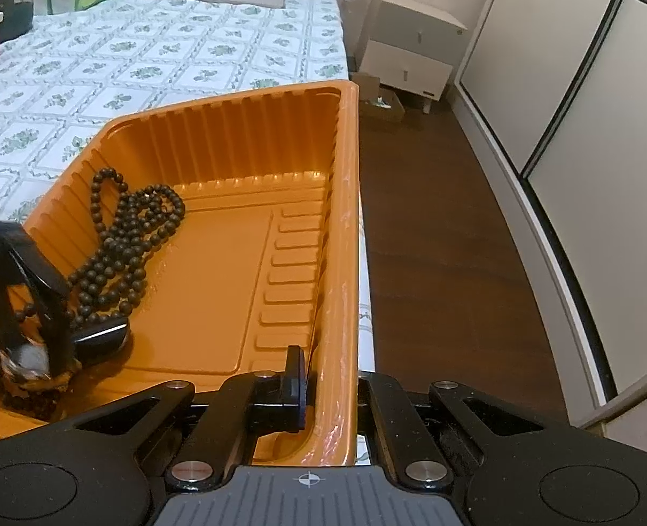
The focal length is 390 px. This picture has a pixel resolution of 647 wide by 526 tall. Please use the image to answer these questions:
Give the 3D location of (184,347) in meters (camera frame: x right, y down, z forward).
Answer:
(-0.074, 0.045, 0.202)

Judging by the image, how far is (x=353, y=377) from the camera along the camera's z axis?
106 mm

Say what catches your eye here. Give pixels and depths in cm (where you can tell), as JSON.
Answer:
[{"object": "nightstand", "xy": [410, 46], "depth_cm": 152.6}, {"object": "tray", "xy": [341, 232], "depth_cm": 14.9}, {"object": "watch", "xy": [28, 358], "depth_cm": 14.3}, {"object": "floor", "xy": [443, 222], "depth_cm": 125.8}, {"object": "wardrobe", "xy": [576, 77], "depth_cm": 100.4}, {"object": "bead string", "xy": [122, 232]}]

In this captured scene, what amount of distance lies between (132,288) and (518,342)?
102.4 centimetres

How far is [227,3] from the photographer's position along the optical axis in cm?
77.1

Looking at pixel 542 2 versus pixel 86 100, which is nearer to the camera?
pixel 86 100

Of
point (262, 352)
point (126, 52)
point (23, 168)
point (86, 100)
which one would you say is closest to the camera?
point (262, 352)

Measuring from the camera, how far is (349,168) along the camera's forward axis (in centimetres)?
17.9

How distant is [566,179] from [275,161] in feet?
3.71

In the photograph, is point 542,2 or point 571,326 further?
point 542,2

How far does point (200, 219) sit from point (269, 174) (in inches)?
2.54

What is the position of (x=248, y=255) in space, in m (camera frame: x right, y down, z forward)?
(-0.046, -0.005, 0.245)

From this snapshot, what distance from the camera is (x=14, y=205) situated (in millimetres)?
270

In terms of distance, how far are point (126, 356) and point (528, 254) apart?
4.110 ft

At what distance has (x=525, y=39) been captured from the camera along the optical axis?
1.28 m

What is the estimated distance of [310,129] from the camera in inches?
11.12

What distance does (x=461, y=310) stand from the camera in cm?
103.0

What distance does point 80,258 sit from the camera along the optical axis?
239 millimetres
